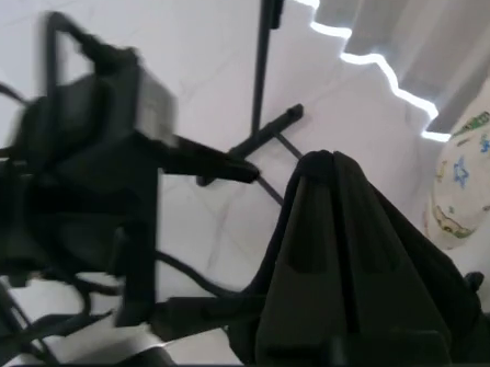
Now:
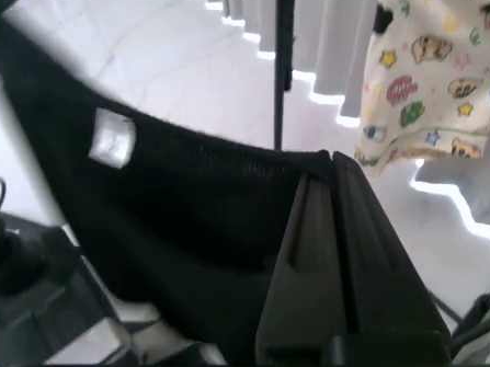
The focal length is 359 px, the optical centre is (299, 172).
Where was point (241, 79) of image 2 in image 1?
[216, 4]
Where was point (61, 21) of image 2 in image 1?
out of view
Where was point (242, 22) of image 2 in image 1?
out of view
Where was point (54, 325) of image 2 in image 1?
out of view
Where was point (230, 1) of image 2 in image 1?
out of view
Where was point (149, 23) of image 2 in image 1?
out of view
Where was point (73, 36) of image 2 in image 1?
out of view
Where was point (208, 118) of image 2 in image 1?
[175, 52]
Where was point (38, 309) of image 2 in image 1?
out of view
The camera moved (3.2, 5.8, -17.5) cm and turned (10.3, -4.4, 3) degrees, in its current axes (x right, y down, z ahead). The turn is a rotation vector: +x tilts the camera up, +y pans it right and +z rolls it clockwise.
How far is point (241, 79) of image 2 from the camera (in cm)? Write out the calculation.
In image 1: (216, 4)
Lens distortion: small
Corrected for the turn = (216, 4) rotated by (-10.3, 4.4, -3) degrees = (242, 83)
Parallax in y = 83 - 79 = 4 px, too small to triangulate
Depth by eye ~ 164.9 cm
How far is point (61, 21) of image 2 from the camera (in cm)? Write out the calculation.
In image 1: out of view, so can't triangulate
Depth by eye ~ 189.2 cm
